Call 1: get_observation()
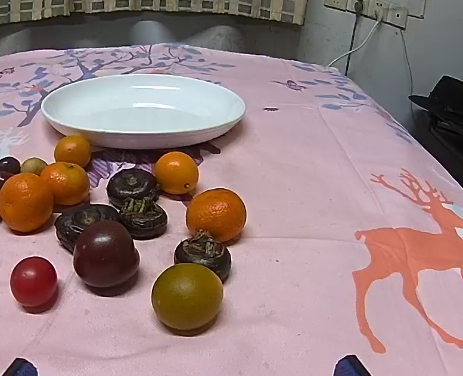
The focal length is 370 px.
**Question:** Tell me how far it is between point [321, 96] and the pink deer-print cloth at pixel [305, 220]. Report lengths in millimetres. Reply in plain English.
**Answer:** From point [321, 96] to the pink deer-print cloth at pixel [305, 220] it is 410 mm.

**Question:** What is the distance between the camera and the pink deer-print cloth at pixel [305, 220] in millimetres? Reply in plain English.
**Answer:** From where the picture was taken, the pink deer-print cloth at pixel [305, 220] is about 305 mm away.

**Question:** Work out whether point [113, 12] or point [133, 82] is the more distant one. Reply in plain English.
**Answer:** Of point [113, 12] and point [133, 82], the one farther from the camera is point [113, 12].

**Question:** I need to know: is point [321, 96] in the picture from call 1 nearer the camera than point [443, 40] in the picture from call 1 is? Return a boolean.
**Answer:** true

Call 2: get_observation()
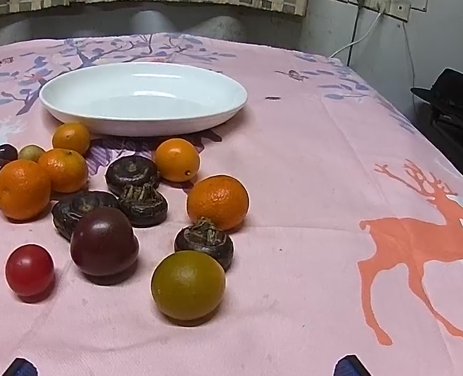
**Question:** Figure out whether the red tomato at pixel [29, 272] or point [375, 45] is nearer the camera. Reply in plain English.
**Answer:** Between point [375, 45] and the red tomato at pixel [29, 272], the one closer to the camera is the red tomato at pixel [29, 272].

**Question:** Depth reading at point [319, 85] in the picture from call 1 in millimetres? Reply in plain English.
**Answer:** From where the picture was taken, point [319, 85] in the picture from call 1 is about 733 mm away.

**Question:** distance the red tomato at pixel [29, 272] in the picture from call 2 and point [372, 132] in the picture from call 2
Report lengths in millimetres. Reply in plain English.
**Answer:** distance from the red tomato at pixel [29, 272] in the picture from call 2 to point [372, 132] in the picture from call 2 is roughly 441 mm

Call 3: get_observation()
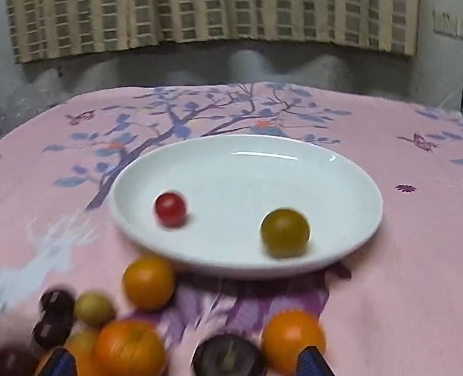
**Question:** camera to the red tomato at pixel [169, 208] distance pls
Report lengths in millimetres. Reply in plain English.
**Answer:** The z-distance from the camera to the red tomato at pixel [169, 208] is 317 mm.

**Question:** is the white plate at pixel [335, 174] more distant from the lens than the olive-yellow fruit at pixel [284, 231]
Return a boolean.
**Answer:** true

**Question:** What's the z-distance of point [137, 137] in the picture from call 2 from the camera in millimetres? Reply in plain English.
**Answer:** Point [137, 137] in the picture from call 2 is at a depth of 379 mm.

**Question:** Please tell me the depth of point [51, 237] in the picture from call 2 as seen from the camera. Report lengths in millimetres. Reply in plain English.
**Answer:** Point [51, 237] in the picture from call 2 appears at a camera distance of 231 mm.

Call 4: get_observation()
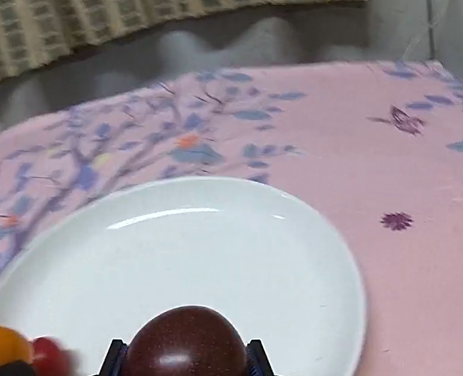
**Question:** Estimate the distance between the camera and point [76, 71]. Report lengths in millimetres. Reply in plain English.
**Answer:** From where the picture was taken, point [76, 71] is about 1049 mm away.

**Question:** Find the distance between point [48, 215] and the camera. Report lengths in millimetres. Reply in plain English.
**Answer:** From where the picture was taken, point [48, 215] is about 363 mm away.

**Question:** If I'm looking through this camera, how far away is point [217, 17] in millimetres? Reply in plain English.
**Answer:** The distance between the lens and point [217, 17] is 966 mm.

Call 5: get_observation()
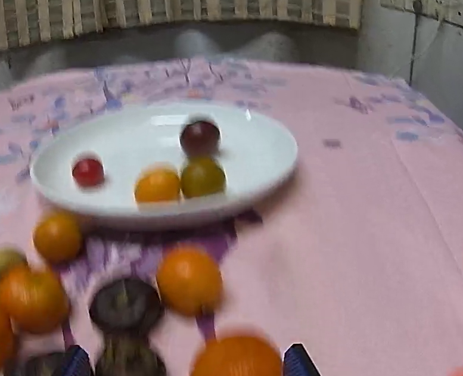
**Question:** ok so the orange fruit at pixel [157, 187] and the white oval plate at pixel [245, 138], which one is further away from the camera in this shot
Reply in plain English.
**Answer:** Of the orange fruit at pixel [157, 187] and the white oval plate at pixel [245, 138], the one farther from the camera is the white oval plate.

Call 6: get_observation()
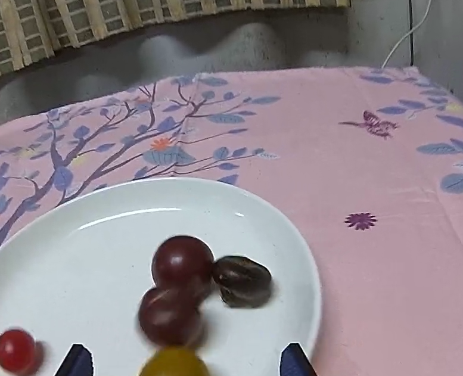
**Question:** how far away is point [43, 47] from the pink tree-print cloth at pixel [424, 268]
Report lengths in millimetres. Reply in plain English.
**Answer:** Measured in 3D, the distance from the pink tree-print cloth at pixel [424, 268] to point [43, 47] is 946 mm.

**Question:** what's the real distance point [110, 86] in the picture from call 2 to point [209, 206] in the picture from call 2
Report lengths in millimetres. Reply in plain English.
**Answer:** The straight-line distance between point [110, 86] in the picture from call 2 and point [209, 206] in the picture from call 2 is 345 mm.

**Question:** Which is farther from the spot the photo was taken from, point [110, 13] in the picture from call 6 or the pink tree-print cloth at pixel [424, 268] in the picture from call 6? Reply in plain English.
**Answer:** Comparing the pink tree-print cloth at pixel [424, 268] in the picture from call 6 and point [110, 13] in the picture from call 6, the more distant object is point [110, 13] in the picture from call 6.

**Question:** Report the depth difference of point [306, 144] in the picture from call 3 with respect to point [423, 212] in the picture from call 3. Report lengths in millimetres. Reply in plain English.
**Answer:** From the viewpoint, point [306, 144] in the picture from call 3 is farther than point [423, 212] in the picture from call 3 by approximately 80 mm.

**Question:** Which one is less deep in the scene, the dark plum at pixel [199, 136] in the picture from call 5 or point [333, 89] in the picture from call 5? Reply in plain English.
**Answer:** Comparing the dark plum at pixel [199, 136] in the picture from call 5 and point [333, 89] in the picture from call 5, the smaller distance from the camera belongs to the dark plum at pixel [199, 136] in the picture from call 5.

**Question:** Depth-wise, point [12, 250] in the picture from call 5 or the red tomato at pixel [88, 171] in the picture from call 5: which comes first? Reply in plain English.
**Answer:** Comparing point [12, 250] in the picture from call 5 and the red tomato at pixel [88, 171] in the picture from call 5, the smaller distance from the camera belongs to point [12, 250] in the picture from call 5.

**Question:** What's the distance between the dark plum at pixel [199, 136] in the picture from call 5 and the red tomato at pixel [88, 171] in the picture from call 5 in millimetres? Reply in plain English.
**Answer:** The direct distance between the dark plum at pixel [199, 136] in the picture from call 5 and the red tomato at pixel [88, 171] in the picture from call 5 works out to 111 mm.

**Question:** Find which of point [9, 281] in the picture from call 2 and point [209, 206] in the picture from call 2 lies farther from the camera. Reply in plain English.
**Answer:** Of point [9, 281] in the picture from call 2 and point [209, 206] in the picture from call 2, the camera is farther from point [209, 206] in the picture from call 2.

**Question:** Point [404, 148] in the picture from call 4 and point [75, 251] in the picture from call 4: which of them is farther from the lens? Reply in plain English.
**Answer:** Out of point [404, 148] in the picture from call 4 and point [75, 251] in the picture from call 4, the one further from the camera is point [404, 148] in the picture from call 4.

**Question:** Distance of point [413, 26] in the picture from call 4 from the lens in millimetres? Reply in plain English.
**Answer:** The scene depth at point [413, 26] in the picture from call 4 is 924 mm.

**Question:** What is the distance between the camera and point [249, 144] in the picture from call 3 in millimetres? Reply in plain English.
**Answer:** The camera sees point [249, 144] in the picture from call 3 at a depth of 455 mm.

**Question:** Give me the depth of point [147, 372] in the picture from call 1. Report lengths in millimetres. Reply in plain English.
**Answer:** Seen from the camera, point [147, 372] in the picture from call 1 lies at a depth of 157 mm.

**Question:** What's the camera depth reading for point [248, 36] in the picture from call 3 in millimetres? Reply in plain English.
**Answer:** The camera is separated from point [248, 36] in the picture from call 3 by 1128 mm.

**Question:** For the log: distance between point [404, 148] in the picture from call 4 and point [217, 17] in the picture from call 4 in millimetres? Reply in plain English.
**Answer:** The distance separating point [404, 148] in the picture from call 4 and point [217, 17] in the picture from call 4 is roughly 779 mm.

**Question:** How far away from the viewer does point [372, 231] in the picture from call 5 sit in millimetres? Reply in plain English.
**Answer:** The estimated depth of point [372, 231] in the picture from call 5 from the camera is 277 mm.

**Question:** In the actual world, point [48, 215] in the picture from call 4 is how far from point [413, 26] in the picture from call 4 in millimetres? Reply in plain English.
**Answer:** In the real scene, point [48, 215] in the picture from call 4 and point [413, 26] in the picture from call 4 are separated by 1067 mm, point to point.

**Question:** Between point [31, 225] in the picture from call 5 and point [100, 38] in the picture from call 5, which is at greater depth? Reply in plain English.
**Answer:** Measured from the camera, the farther of point [31, 225] in the picture from call 5 and point [100, 38] in the picture from call 5 is point [100, 38] in the picture from call 5.

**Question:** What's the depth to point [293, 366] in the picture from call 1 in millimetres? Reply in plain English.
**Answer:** Point [293, 366] in the picture from call 1 appears at a camera distance of 177 mm.

